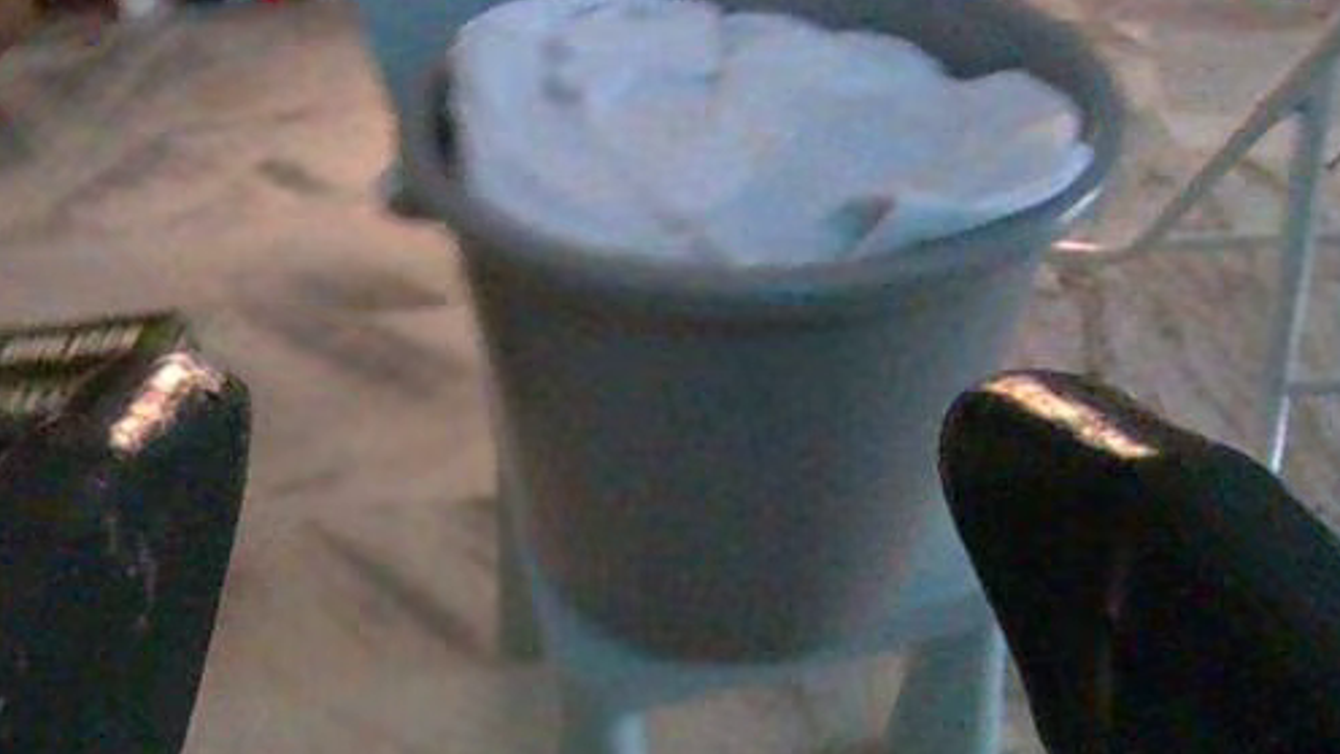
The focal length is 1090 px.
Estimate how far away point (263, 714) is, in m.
0.953
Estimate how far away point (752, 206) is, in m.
0.414
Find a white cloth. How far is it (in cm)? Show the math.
Position in the image: (636, 120)
Edge pixels: (451, 90), (1058, 191)
Size in the image = sqrt((1058 - 451)^2 + (191 - 90)^2) = 615 px
Actual size: about 25.7 cm
Distance from the camera = focal length * actual size / size in the image = 1090 * 25.7 / 615 = 45.5 cm
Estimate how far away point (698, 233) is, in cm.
41.0
